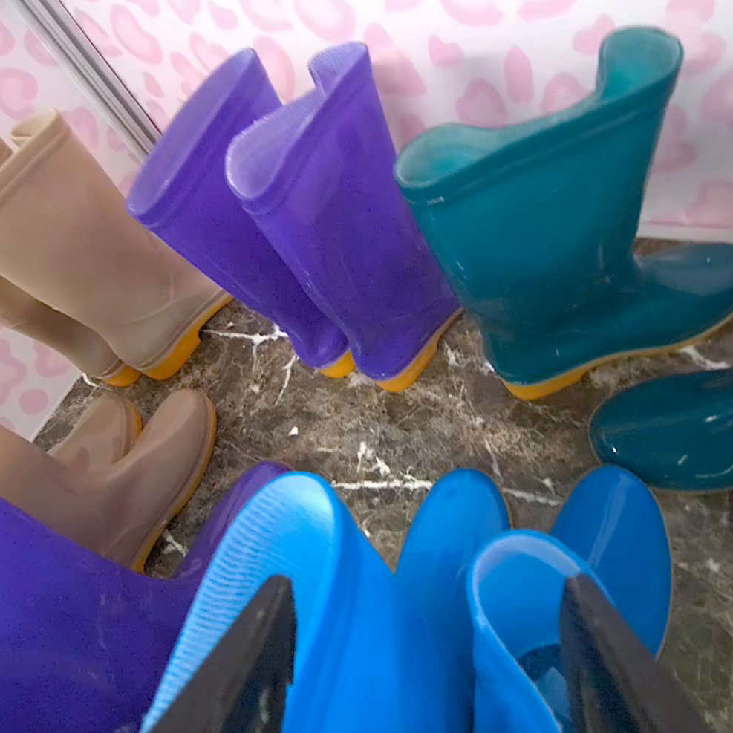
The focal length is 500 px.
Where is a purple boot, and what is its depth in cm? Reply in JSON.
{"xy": [310, 161], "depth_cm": 32.7}
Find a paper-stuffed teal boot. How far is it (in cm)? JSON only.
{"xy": [523, 198], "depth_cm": 27.5}
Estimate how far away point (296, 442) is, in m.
0.52
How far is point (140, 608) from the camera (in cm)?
34.1
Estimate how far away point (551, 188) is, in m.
0.27
